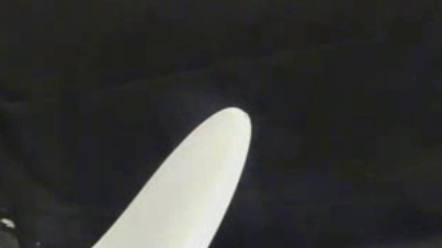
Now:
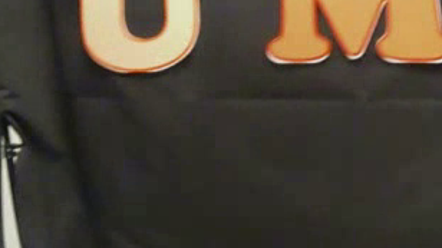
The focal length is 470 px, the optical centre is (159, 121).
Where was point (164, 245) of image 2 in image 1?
[43, 96]
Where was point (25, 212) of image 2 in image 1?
out of view
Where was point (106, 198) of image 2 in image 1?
out of view
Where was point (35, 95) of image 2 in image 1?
out of view
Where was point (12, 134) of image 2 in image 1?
out of view
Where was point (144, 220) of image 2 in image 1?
[16, 76]
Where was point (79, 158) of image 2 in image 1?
out of view
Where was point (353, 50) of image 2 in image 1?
out of view
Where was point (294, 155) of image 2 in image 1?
out of view
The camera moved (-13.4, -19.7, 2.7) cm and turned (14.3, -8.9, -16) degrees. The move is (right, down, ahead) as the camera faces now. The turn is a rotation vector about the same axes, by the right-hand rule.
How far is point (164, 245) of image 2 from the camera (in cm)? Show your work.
In image 1: (43, 96)
Lens distortion: too large to triangulate
Depth by eye ≈ 115.5 cm
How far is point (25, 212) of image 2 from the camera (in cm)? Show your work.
In image 1: out of view, so can't triangulate
Depth by eye ≈ 136.7 cm
